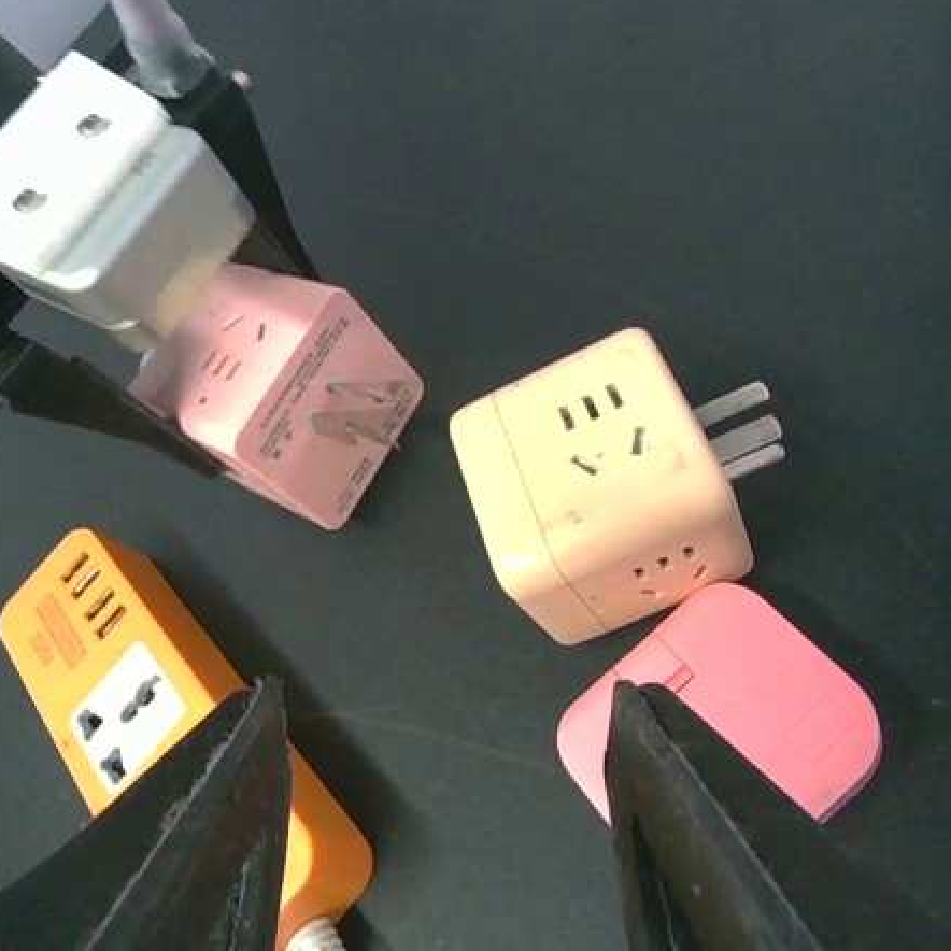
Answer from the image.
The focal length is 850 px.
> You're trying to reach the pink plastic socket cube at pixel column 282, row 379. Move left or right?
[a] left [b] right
[a]
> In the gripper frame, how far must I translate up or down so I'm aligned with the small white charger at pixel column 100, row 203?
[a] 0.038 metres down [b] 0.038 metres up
[b]
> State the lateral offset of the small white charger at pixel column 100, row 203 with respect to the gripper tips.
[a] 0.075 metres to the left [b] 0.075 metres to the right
[a]
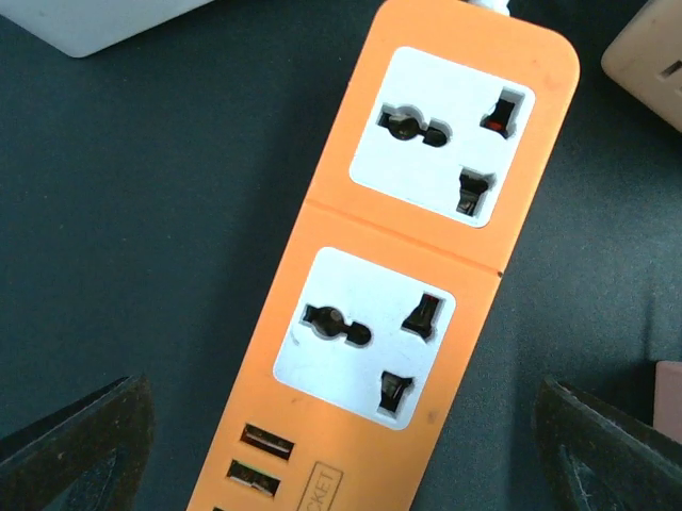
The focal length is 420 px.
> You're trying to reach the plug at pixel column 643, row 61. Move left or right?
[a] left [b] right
[b]
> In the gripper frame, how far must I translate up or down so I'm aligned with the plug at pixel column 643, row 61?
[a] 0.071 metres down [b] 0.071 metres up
[b]
